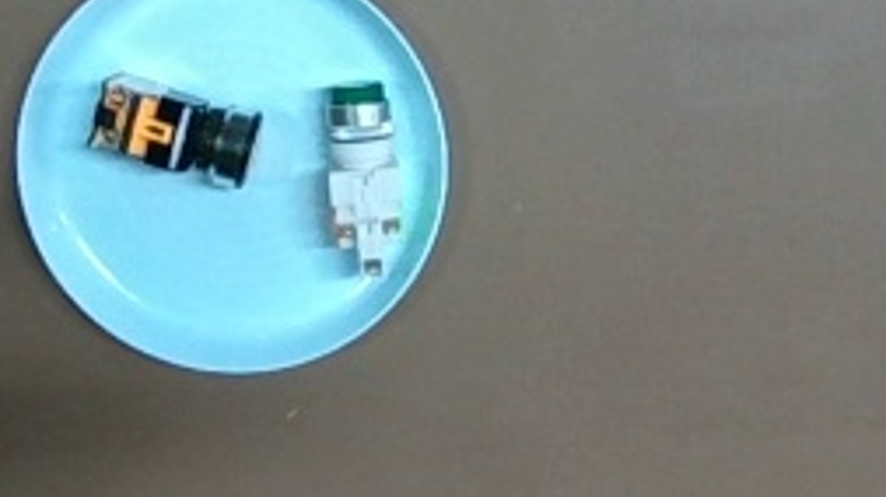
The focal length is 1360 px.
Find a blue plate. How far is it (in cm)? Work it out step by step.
Position in the image: (222, 278)
Opposite edges: (19, 162), (446, 162)
Span in the image = 446 - 19 = 427 px
Real span ~ 18.5 cm
Depth = focal length * real span / span in the image = 1360 * 18.5 / 427 = 58.9 cm
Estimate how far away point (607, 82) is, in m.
0.59
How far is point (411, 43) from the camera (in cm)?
58.9
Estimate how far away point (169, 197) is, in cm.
59.9
